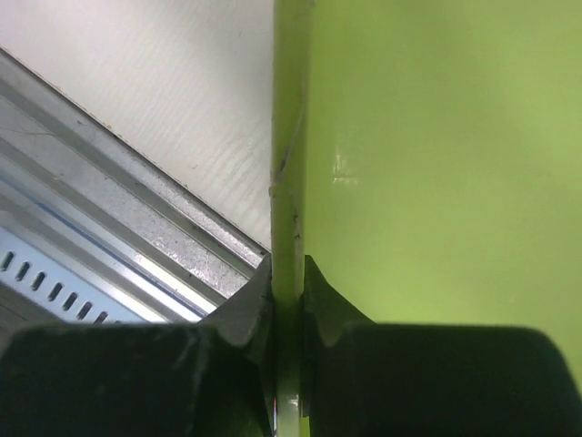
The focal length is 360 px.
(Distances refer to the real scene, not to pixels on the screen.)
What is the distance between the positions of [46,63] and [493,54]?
22.3 centimetres

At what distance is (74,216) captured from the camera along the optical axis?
0.693ft

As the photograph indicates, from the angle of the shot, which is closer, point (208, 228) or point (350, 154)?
point (350, 154)

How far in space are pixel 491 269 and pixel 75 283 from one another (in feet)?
0.844

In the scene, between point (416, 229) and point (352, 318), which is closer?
point (352, 318)

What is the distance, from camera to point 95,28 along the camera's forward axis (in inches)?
6.86

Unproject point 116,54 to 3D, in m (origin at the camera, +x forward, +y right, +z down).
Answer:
(0.178, -0.089, -0.085)

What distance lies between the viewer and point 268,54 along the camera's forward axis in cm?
17.5

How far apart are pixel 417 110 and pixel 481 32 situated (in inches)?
1.72

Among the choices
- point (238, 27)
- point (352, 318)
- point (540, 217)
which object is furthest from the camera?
point (540, 217)

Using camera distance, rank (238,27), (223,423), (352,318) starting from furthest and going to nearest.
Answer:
(238,27) > (352,318) > (223,423)

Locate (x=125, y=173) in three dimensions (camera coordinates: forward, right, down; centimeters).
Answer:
(20.1, -9.6, -2.7)

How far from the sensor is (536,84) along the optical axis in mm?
171

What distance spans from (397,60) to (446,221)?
89 millimetres

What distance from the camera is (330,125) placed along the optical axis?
7.09 inches

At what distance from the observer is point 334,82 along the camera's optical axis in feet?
0.568

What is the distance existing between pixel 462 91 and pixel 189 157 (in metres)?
0.145

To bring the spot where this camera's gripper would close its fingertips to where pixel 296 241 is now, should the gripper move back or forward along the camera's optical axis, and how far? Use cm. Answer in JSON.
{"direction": "back", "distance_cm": 5.2}

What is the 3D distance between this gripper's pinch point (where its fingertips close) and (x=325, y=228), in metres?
0.054

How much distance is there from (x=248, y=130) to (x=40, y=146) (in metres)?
0.119

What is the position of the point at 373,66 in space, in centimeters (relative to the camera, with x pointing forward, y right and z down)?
(17.0, 3.9, -7.5)

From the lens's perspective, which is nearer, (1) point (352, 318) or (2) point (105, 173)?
(1) point (352, 318)

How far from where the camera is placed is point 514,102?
0.174 m

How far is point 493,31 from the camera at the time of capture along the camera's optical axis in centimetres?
16.4

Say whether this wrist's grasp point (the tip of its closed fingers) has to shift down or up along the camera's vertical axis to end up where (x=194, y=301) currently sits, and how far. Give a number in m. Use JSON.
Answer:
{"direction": "down", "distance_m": 0.034}

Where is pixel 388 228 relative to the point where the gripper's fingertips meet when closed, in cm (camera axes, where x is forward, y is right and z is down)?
(4.8, 5.5, -1.3)

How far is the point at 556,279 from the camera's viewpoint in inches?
8.12
